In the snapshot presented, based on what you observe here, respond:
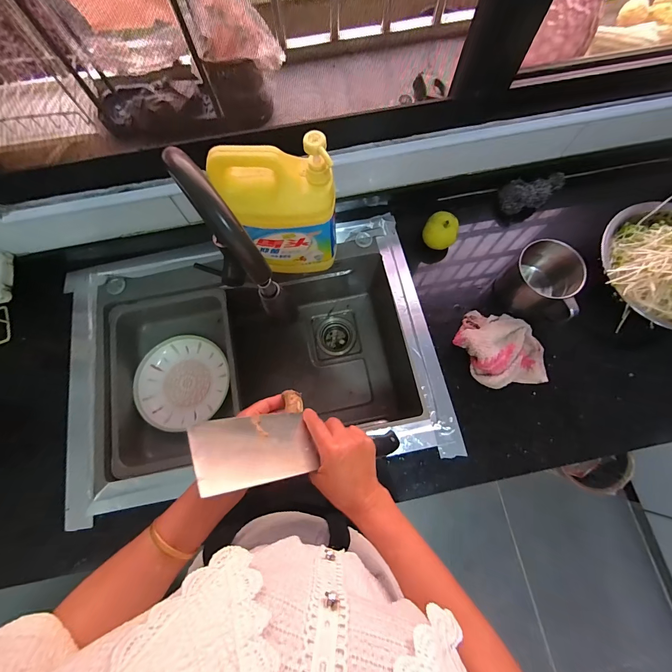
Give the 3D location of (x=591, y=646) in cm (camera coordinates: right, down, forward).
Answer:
(94.8, 115.3, 116.1)

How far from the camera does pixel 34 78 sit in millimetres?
561

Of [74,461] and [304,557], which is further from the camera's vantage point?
[74,461]

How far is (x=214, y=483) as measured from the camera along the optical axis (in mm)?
300

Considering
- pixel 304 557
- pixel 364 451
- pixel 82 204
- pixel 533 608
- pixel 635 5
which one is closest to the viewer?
pixel 304 557

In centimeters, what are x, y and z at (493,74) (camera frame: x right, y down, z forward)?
(25.0, -41.6, 49.7)

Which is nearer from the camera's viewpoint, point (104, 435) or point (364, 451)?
point (364, 451)

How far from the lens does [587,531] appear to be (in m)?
1.231

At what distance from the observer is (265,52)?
52.6 cm

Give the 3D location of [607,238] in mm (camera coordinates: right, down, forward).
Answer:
(536, -193, 618)

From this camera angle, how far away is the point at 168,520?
33.8 centimetres

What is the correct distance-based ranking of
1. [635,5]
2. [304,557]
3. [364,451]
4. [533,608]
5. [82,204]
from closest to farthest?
1. [304,557]
2. [364,451]
3. [82,204]
4. [635,5]
5. [533,608]

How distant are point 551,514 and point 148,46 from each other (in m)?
1.847

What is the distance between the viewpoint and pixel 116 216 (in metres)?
0.602

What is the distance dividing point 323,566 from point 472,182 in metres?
0.760

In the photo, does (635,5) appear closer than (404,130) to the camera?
No

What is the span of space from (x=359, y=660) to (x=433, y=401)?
0.451 m

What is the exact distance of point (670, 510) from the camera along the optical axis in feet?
4.027

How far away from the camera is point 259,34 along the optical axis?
505 mm

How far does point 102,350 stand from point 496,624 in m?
1.579

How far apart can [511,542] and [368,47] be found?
65.93 inches

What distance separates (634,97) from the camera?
1.948 ft

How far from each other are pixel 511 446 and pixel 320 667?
51.8 centimetres
